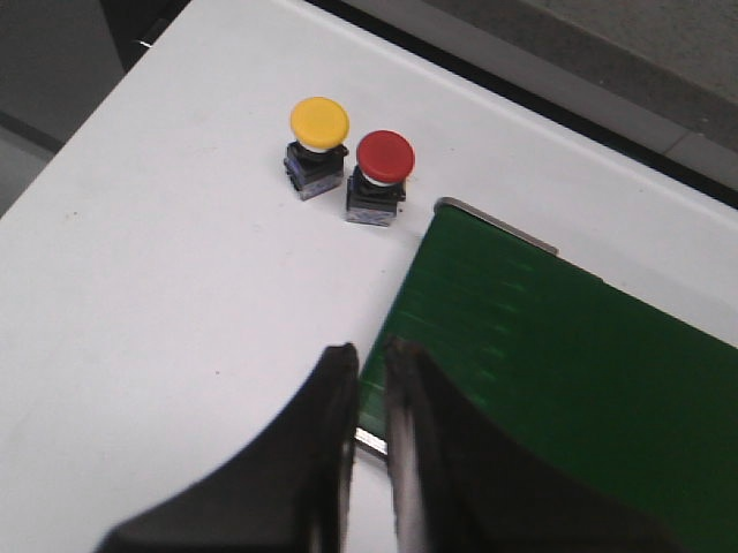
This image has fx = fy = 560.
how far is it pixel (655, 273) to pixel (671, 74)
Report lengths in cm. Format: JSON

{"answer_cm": 14.9}

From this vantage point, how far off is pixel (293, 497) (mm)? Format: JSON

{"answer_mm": 64}

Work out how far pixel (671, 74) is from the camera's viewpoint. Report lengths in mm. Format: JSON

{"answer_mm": 399}

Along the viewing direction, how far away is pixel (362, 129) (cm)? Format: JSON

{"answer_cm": 45.5}

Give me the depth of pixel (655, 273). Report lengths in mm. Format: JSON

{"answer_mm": 445}

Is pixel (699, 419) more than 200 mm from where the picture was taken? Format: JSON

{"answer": true}

